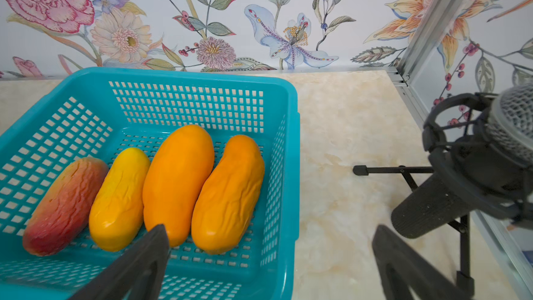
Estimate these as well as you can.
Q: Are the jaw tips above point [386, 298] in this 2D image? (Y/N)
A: Y
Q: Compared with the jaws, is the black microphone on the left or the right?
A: right
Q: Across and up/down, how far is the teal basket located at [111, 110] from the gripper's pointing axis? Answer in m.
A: left: 0.280 m, down: 0.049 m
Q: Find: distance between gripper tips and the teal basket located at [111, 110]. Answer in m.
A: 0.382 m
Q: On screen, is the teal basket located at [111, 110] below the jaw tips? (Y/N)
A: N
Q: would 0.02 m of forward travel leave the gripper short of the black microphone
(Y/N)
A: Y
